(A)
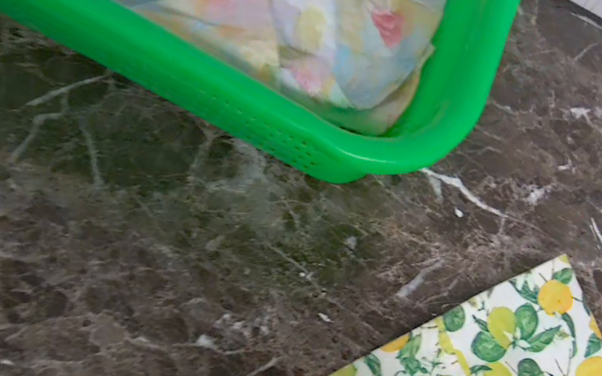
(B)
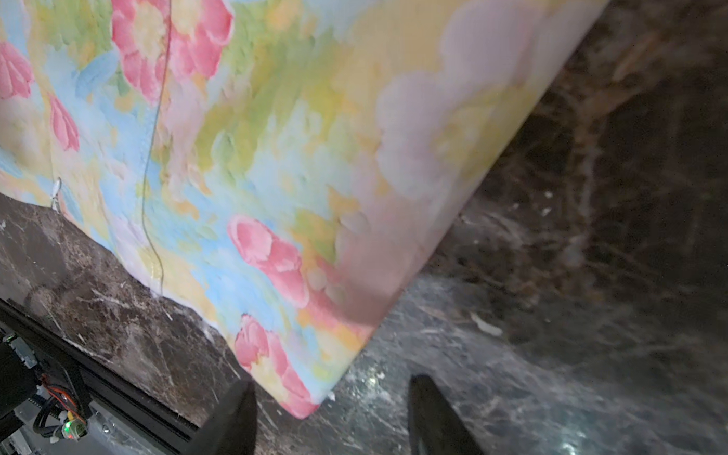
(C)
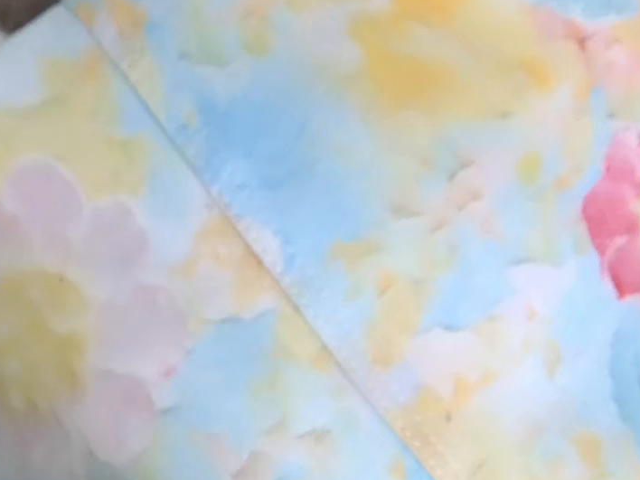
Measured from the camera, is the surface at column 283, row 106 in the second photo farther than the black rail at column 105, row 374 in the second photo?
nope
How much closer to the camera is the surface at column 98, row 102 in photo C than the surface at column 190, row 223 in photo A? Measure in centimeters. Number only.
20.4
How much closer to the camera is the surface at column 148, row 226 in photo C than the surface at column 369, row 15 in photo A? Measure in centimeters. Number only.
25.9
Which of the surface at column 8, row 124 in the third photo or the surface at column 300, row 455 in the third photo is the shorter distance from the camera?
surface at column 8, row 124 in the third photo
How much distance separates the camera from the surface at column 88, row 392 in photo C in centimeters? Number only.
9.6
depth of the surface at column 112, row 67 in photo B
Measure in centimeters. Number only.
12.4
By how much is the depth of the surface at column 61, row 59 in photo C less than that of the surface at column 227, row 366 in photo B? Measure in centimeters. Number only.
8.9
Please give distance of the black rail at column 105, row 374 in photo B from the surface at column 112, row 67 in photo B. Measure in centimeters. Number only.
27.7
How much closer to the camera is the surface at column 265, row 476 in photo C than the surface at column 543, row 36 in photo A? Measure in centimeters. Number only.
31.0
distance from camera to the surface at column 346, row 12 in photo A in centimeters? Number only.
35.6
